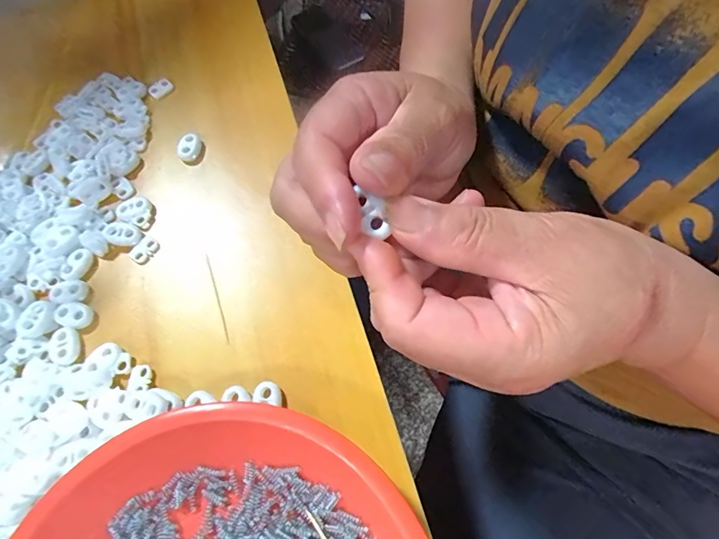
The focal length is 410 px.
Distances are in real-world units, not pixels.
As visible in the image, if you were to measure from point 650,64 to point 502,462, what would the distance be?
24.6 cm

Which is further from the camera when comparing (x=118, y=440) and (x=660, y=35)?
(x=118, y=440)

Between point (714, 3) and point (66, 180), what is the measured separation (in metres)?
0.36

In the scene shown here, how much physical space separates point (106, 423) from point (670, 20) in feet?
1.00

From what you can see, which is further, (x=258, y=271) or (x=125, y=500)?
(x=258, y=271)

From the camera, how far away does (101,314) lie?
0.25m

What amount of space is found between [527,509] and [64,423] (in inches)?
10.97

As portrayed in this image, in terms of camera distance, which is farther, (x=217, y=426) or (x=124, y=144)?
(x=124, y=144)

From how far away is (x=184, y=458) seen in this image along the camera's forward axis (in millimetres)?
197

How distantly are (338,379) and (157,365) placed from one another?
0.10 m

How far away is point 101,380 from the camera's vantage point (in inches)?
8.81

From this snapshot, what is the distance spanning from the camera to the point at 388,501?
180 mm

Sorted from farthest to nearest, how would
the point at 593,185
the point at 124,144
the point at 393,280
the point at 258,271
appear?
the point at 124,144 → the point at 258,271 → the point at 593,185 → the point at 393,280

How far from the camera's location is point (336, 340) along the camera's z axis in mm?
232

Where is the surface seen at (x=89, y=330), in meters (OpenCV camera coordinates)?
(-0.161, 0.037, 0.243)

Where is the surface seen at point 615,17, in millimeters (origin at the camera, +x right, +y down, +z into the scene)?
(101, -99, 160)

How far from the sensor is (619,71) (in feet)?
0.53

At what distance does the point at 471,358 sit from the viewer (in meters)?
0.12

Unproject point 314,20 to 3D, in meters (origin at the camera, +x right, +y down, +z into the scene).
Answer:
(-0.067, -0.375, 0.612)

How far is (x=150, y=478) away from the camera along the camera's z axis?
0.640 ft

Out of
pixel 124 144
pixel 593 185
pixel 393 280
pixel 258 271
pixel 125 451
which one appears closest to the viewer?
pixel 393 280

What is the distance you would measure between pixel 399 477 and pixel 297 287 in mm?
120

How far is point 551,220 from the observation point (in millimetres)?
134
